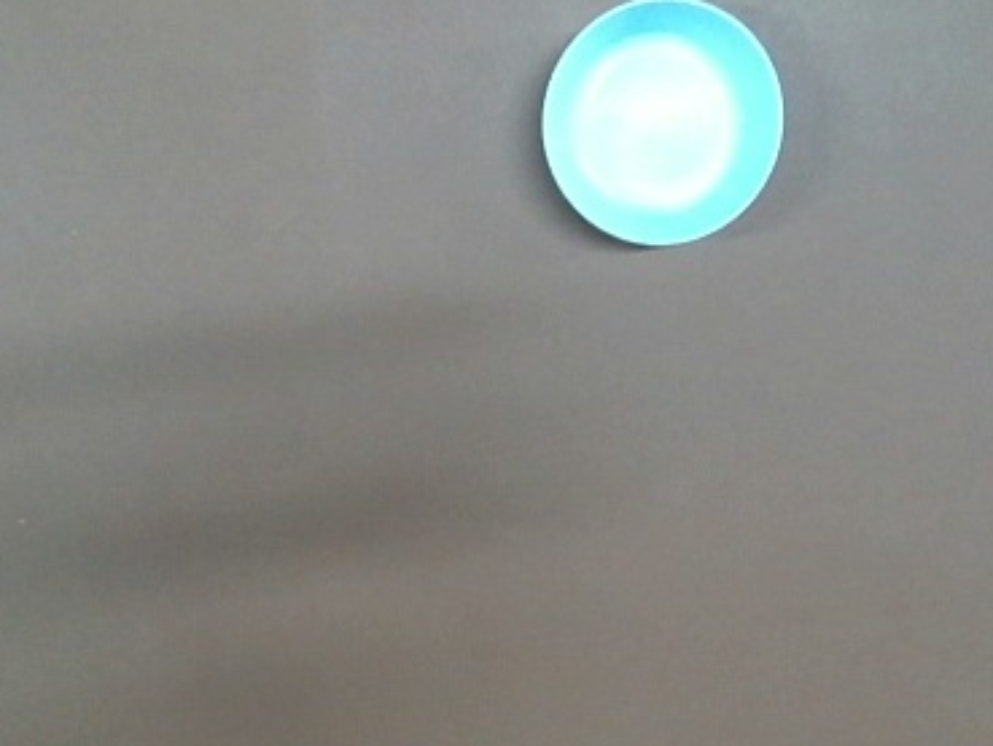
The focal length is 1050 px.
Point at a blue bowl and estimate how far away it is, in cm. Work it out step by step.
Pixel: (666, 92)
Edges: (544, 121), (781, 121)
Size in the image = 781 - 544 = 237 px
True size ≈ 12.2 cm
Distance = focal length * true size / size in the image = 1050 * 12.2 / 237 = 54.1 cm
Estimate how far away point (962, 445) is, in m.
0.597
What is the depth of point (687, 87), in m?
0.549
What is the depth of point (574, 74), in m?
0.541
